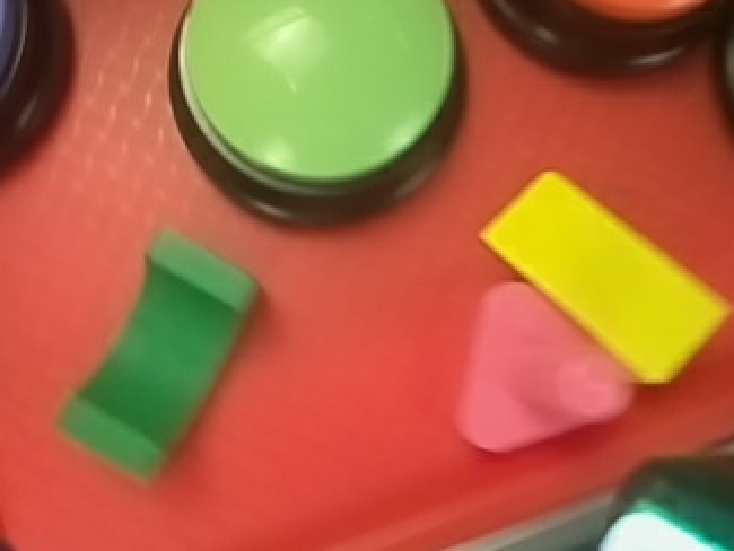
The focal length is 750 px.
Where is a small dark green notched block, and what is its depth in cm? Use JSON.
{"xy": [161, 353], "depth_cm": 22.4}
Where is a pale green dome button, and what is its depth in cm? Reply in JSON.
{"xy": [317, 57], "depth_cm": 21.1}
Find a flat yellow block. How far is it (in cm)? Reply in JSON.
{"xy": [604, 276], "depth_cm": 22.1}
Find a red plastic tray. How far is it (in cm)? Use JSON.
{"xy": [326, 414], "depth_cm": 23.4}
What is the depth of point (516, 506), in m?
0.219
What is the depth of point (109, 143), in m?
0.237
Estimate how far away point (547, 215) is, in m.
0.225
